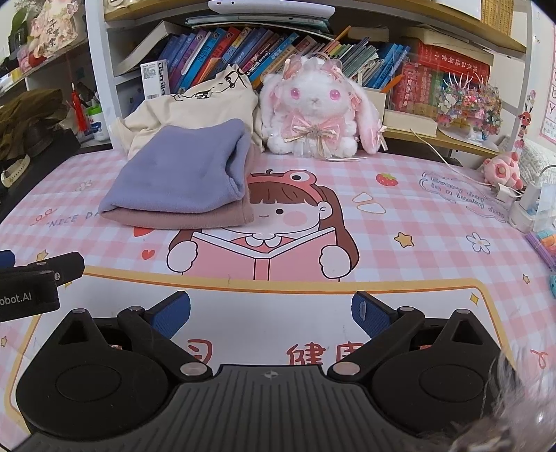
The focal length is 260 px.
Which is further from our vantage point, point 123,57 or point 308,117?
point 123,57

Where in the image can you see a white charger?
(528, 208)

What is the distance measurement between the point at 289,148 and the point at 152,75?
1.077 ft

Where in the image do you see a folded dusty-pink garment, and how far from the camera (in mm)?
[194,217], 283 mm

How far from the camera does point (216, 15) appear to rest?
36.3cm

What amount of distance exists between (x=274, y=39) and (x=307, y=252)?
427 millimetres

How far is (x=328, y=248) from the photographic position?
27.3 centimetres

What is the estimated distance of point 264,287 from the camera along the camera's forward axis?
23.7 centimetres

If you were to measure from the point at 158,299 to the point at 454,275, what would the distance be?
1.026ft

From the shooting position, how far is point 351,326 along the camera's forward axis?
8.00 inches

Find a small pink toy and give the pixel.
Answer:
(502, 170)

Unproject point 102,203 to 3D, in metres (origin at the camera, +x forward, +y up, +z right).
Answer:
(0.276, 0.036, -0.211)

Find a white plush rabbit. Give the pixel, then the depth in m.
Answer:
[316,111], 0.370 m

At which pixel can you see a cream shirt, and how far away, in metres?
(194, 104), 0.448 metres

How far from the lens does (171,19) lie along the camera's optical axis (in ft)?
1.364

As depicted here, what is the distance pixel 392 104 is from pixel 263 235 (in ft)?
1.352

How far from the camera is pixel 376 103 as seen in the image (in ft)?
1.406

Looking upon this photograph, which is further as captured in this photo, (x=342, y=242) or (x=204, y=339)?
(x=342, y=242)

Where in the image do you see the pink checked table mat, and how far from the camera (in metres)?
(399,216), 0.312 metres

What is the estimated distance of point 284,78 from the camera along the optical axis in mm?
368

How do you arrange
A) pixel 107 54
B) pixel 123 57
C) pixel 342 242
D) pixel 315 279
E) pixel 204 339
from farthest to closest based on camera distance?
pixel 123 57, pixel 107 54, pixel 342 242, pixel 315 279, pixel 204 339

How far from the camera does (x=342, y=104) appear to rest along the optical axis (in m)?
0.360

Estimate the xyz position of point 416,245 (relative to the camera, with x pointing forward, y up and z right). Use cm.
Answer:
(27.1, -1.5, 17.2)
